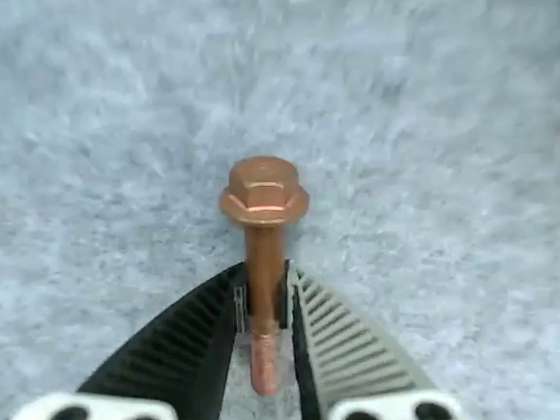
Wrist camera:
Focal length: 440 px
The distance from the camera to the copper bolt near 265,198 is 3.7 in.
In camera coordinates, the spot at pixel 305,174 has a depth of 4.4 in.
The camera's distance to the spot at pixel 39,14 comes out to 3.7 in.
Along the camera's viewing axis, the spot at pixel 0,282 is 5.0 in out.
